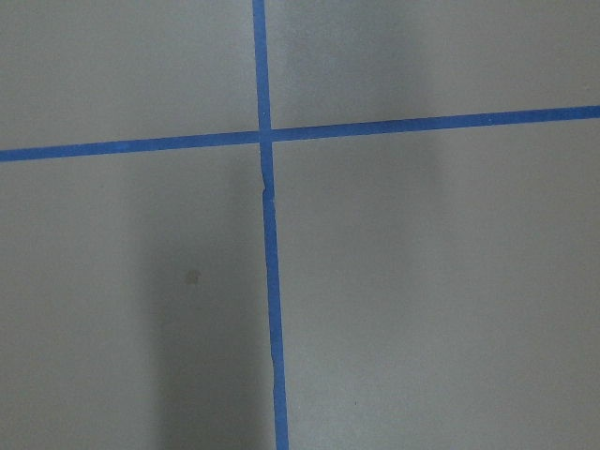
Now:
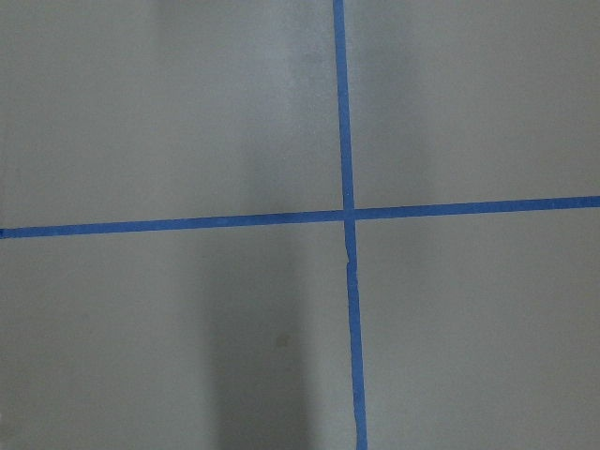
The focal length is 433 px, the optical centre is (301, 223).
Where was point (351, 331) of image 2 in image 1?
[267, 265]
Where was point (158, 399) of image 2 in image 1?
[55, 346]
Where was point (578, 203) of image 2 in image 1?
[517, 119]
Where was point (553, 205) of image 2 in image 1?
[489, 121]
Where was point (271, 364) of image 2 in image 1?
[180, 303]
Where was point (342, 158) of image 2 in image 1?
[257, 72]
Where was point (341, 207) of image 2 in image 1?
[256, 128]
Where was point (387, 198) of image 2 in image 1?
[308, 116]
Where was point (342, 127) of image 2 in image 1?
[257, 35]
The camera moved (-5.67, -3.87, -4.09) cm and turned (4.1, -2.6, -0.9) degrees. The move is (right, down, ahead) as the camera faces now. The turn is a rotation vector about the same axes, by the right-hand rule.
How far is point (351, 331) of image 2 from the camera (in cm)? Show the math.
In image 1: (267, 265)
Lens distortion: small
Corrected for the turn = (267, 265) rotated by (-4.1, 2.6, 0.9) degrees = (286, 296)
Shift in x = 286 - 351 = -65 px
Pixels from centre = 286 - 301 = -15 px
Depth = (focal length * move right - pixels from centre * move ahead) / shift = (433 * (-5.67) - (-15) * (-4.09)) / (-65) = (-2455.11 - 61.35) / (-65) = -2516.46 / (-65) = 38.7 cm
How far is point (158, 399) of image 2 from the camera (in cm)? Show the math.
In image 1: (55, 346)
Lens distortion: small
Corrected for the turn = (55, 346) rotated by (-4.1, 2.6, 0.9) degrees = (73, 373)
Shift in x = 73 - 158 = -85 px
Pixels from centre = 73 - 301 = -228 px
Depth = (focal length * move right - pixels from centre * move ahead) / shift = (433 * (-5.67) - (-228) * (-4.09)) / (-85) = (-2455.11 - 932.52) / (-85) = -3387.63 / (-85) = 39.9 cm
